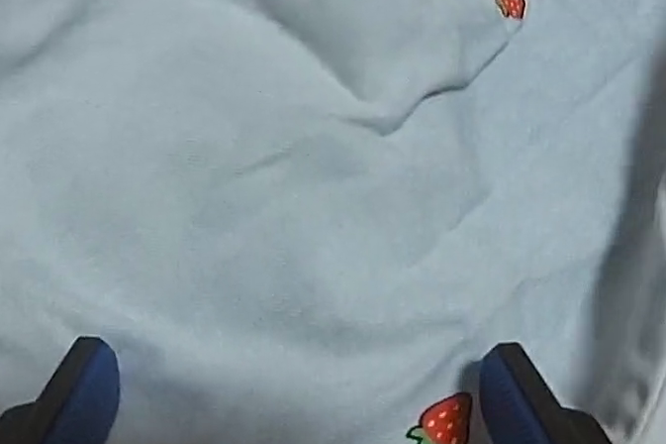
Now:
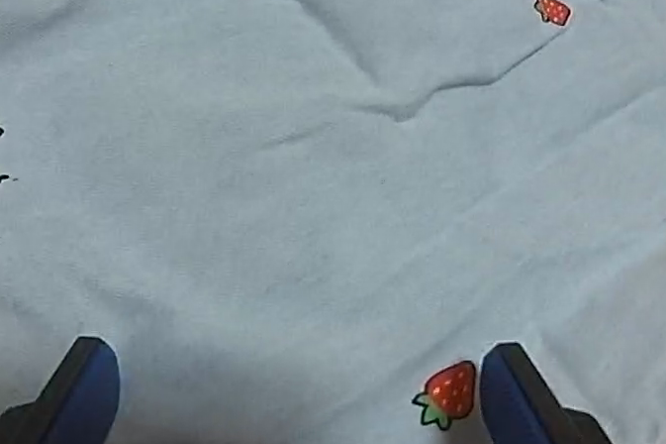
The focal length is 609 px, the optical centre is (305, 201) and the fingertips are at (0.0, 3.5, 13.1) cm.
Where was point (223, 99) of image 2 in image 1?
[200, 127]
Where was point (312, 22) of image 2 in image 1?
[289, 39]
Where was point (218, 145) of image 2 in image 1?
[196, 174]
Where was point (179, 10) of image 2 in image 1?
[155, 39]
